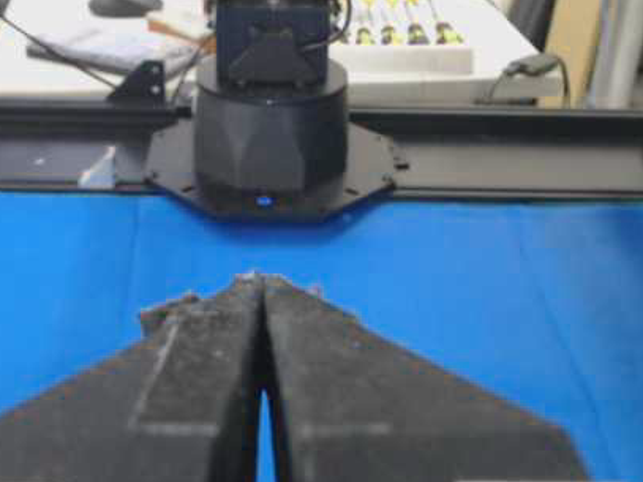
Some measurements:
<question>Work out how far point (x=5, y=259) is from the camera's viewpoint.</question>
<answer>704 mm or so.</answer>
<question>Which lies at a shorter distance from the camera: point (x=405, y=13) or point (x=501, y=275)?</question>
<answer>I'd say point (x=501, y=275).</answer>
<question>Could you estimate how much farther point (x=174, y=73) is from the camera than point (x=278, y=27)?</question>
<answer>270 mm behind.</answer>
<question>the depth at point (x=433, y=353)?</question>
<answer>Its depth is about 115 mm.</answer>
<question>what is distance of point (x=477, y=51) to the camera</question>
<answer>Approximately 1179 mm.</answer>
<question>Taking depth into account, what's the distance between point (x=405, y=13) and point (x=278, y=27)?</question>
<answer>The distance is about 559 mm.</answer>
